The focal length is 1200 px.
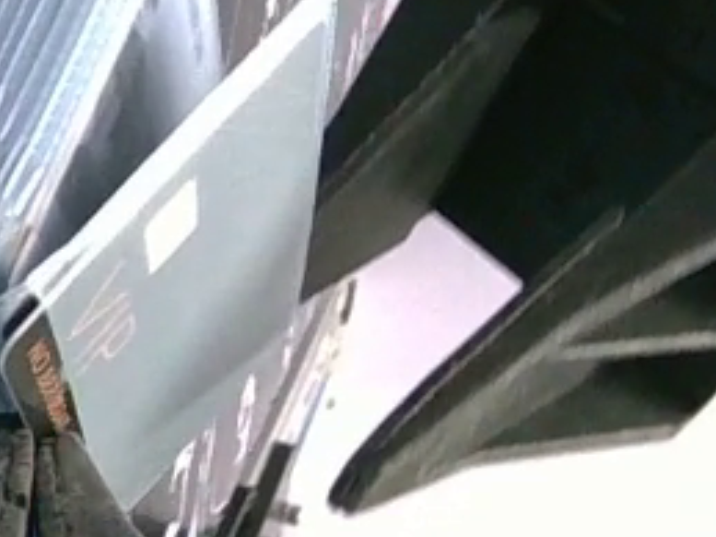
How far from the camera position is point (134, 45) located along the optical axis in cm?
13.7

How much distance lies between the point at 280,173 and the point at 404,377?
25.22 inches

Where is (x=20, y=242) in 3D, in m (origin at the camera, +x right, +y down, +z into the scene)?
(-0.035, -0.003, 0.122)

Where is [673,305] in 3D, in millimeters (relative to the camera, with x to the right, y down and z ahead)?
(48, 6, 208)

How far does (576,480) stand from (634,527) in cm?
4.6

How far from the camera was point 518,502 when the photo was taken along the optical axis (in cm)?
80.3

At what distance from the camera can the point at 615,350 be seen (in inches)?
7.79

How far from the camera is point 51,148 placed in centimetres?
12.4

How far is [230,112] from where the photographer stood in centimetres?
14.1

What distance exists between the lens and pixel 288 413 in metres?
0.633

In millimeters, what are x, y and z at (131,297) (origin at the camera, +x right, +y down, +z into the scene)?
(-27, 3, 143)

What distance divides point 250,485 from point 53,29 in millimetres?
436

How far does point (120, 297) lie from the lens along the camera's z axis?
14.0 cm

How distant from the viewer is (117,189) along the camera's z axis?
0.141 metres

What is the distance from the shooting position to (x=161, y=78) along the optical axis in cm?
14.6

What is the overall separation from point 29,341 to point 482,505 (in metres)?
0.702
